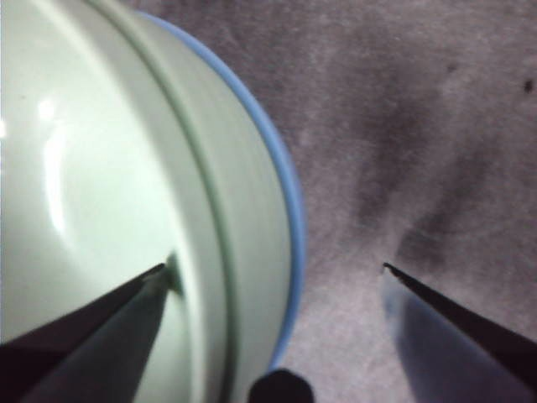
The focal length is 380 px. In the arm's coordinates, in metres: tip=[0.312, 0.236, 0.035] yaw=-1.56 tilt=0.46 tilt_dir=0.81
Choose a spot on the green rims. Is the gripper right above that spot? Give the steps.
Green rims: at (211, 211)
Spot straight below the gripper: (293, 260)
Error right in the image ≈ 0.008 m, after correcting for the viewing angle (in raw pixels, the point is left of the landing spot)
Error up in the image ≈ 0.027 m
Image right, in the arm's axes = (cos(yaw), sin(yaw)) = (cos(-1.56), sin(-1.56)) = (0.011, -1.000)
Image up, in the arm's axes = (-sin(yaw), cos(yaw)) = (1.000, 0.011)
Move = error right · image right + error up · image up = 0.008 · (0.011, -1.000) + 0.027 · (1.000, 0.011) = (0.027, -0.008) m
Goal = tip + move = (0.312, 0.236) + (0.027, -0.008) = (0.339, 0.228) m
Distance to move = √(0.027² + (-0.008)²) = 0.028 m
Lined up (within 0.02 m)? 0.028 ≥ 0.02, so no
